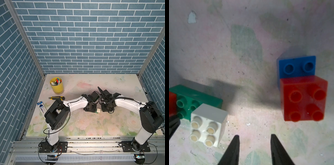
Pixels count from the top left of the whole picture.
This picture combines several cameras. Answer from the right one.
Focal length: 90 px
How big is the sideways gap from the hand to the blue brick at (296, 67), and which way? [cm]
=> 3.9 to the right
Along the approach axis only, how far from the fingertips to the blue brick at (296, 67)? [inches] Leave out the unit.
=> 0.7
